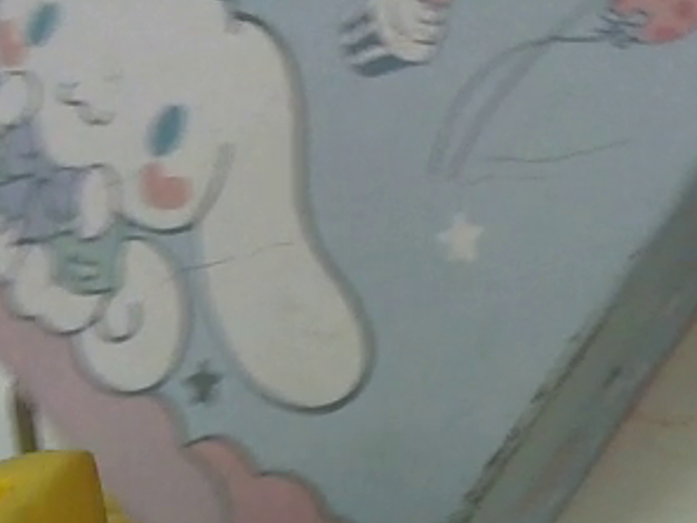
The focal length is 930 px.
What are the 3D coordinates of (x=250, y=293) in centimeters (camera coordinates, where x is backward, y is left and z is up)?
(-11.4, 1.2, -0.4)

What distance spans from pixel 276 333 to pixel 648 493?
0.090 meters

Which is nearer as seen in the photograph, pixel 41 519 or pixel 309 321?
pixel 41 519

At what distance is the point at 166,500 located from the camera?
11.8cm

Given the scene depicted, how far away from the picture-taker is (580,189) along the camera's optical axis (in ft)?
0.312

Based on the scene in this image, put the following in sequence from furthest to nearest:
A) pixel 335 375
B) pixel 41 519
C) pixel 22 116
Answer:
pixel 22 116
pixel 335 375
pixel 41 519

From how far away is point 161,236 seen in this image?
12.2cm

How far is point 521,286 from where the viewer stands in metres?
0.097

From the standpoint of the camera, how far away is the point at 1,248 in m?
0.136

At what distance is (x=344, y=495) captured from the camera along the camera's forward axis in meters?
0.106

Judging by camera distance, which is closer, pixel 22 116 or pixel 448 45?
pixel 448 45

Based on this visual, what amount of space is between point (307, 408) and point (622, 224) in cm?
4.2

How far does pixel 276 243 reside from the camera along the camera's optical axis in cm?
11.3

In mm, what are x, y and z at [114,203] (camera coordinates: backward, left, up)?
(-126, 31, 8)

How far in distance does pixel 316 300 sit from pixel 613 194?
0.037 meters

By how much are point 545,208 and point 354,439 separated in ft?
0.110

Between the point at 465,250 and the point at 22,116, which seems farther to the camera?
the point at 22,116

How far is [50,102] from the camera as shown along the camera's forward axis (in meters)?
0.134

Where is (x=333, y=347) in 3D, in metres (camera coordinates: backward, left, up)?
(-0.108, 0.002, -0.010)

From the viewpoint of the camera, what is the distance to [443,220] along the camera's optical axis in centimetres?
10.3

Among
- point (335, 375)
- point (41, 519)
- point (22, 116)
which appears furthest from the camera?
point (22, 116)
